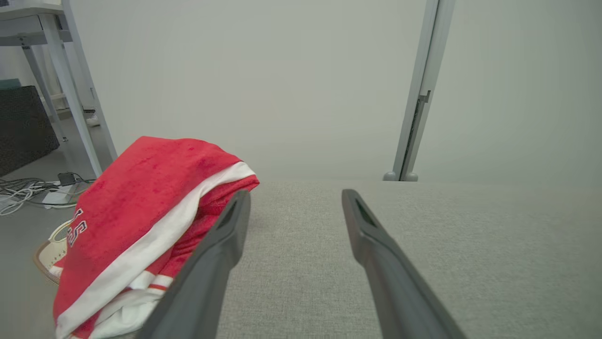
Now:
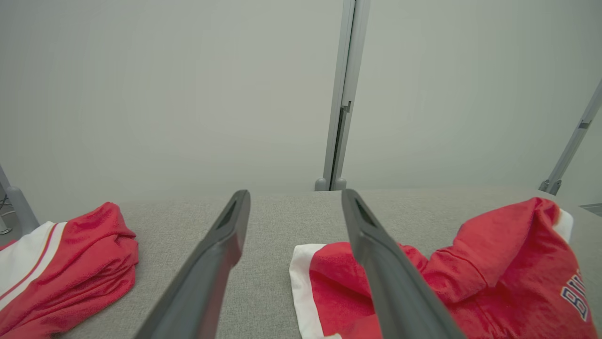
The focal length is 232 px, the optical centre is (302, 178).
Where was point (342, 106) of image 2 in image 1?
[420, 97]
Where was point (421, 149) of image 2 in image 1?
[509, 144]
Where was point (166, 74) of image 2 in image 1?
[252, 69]
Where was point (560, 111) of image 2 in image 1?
out of view
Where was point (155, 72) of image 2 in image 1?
[243, 67]
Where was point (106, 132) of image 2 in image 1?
[199, 121]
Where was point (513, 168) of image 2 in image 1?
out of view
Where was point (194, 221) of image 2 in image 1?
[283, 197]
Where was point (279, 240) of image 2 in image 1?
hidden
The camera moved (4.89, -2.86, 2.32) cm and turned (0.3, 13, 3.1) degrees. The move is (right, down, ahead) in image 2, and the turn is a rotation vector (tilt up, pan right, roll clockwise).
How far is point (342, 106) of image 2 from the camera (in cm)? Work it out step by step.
In image 1: (420, 97)
Lens distortion: small
Without the rotation = (420, 97) rotated by (-0.3, -13, -3.1) degrees = (356, 100)
Parallax in x = 356 − 342 = 14 px
Pixels from centre = 356 − 302 = 54 px
Depth = (focal length × move right − pixels from centre × move ahead) / parallax = (232 × 4.89 − 54 × 2.32) / 14 = (1134.48 − 125.28) / 14 = 1009.2 / 14 = 72.1 cm
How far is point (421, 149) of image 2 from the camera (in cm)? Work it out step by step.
In image 1: (509, 144)
Lens distortion: too large to triangulate
Estimated depth ≈ 83.0 cm
